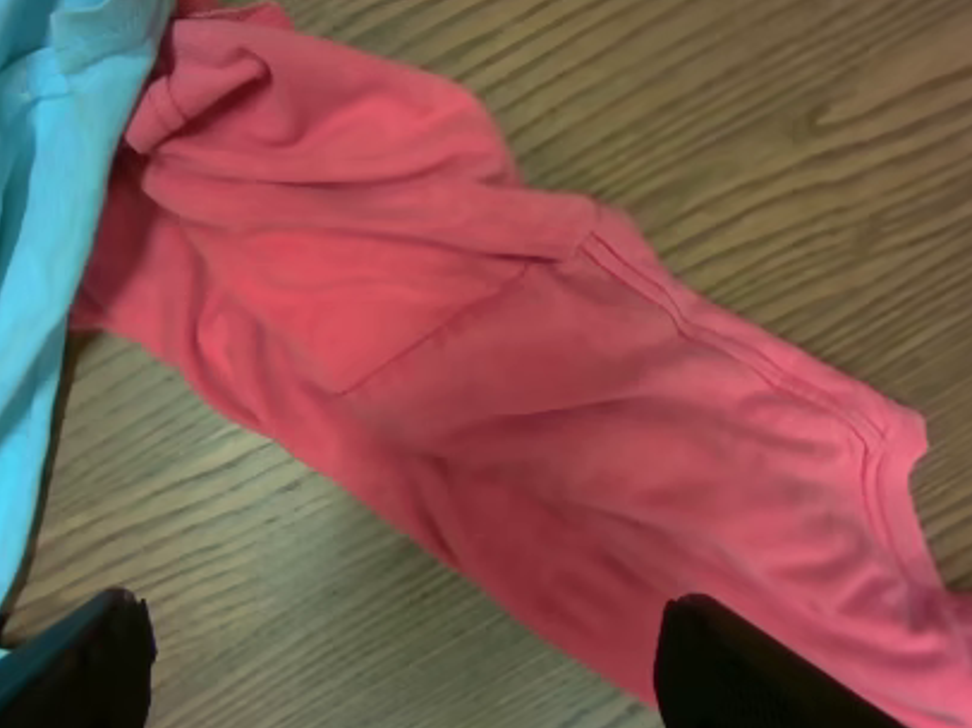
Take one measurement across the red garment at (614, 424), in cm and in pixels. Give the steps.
Real size ≈ 14.0 cm
Edges: (497, 600), (700, 297)
Apparent size = √((700 - 497)² + (600 - 297)²) = 365 px
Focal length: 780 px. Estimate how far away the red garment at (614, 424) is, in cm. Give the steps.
Distance from the camera = focal length × real size / apparent size = 780 × 14.0 / 365 = 29.9 cm
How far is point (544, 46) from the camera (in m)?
0.306
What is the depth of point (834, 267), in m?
0.307
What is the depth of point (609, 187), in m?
0.305
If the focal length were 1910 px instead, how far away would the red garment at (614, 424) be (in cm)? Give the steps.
Distance from the camera = focal length × real size / apparent size = 1910 × 14.0 / 365 = 73.3 cm
